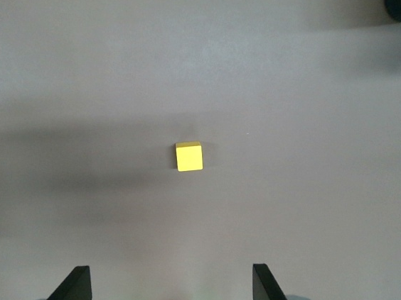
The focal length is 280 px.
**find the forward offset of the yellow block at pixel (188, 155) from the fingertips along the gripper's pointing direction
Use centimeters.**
38.3

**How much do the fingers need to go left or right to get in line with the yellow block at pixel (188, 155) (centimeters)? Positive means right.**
+1.2

